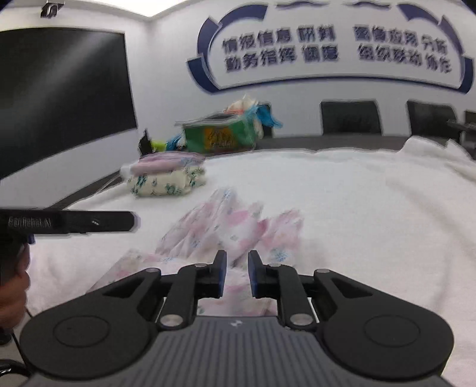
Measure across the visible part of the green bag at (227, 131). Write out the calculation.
Actual span ≈ 28.1 cm
Edge pixels: (185, 137), (254, 128)
Span in the image = √((254 - 185)² + (137 - 128)²) = 70 px
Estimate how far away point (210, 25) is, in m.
2.18
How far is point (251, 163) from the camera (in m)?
0.60
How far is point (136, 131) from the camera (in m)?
2.46
